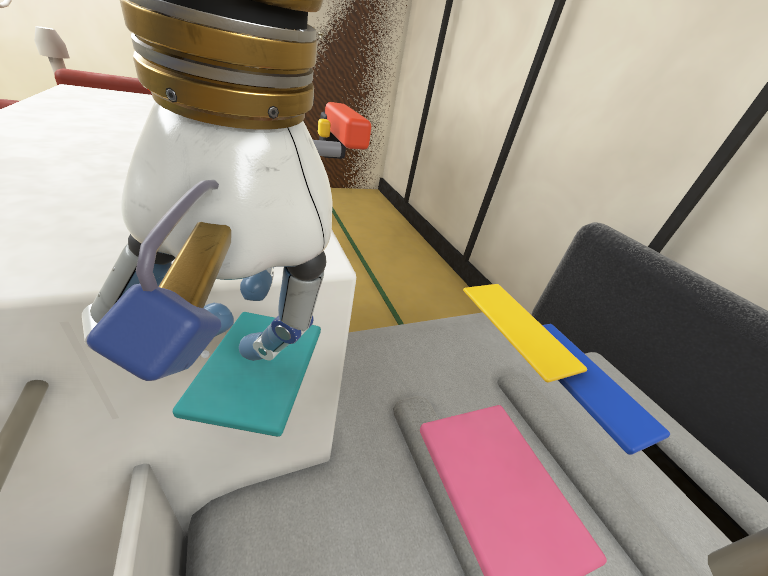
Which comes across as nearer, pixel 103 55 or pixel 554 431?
pixel 554 431

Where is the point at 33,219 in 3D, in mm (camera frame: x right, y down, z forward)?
(-379, -74, 352)

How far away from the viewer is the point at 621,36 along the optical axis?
119.8cm

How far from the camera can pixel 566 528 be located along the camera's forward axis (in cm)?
18.5

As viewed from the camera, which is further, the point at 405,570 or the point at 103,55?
the point at 103,55

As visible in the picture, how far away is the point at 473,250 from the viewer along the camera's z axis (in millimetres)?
2067

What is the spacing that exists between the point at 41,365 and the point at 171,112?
0.333 metres

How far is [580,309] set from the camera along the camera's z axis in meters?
1.244

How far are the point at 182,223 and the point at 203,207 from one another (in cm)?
1.0

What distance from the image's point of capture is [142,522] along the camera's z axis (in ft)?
1.284

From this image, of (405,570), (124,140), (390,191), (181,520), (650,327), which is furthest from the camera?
(390,191)

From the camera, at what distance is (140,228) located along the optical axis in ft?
0.413

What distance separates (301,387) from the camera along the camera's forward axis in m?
0.457

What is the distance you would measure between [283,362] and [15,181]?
1.521 ft

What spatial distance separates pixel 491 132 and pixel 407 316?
44.76 inches

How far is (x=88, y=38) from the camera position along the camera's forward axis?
1.975m

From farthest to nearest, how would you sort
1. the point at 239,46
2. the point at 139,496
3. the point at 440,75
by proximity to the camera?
the point at 440,75 → the point at 139,496 → the point at 239,46

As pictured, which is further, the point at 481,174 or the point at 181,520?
the point at 481,174

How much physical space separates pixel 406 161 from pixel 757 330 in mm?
2386

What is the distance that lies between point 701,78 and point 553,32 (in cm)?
63.3

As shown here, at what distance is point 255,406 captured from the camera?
8.38 inches

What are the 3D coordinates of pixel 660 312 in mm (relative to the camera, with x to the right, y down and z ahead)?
(852, 75, 1004)

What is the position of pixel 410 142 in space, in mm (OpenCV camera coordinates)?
(217, -1190, 2667)
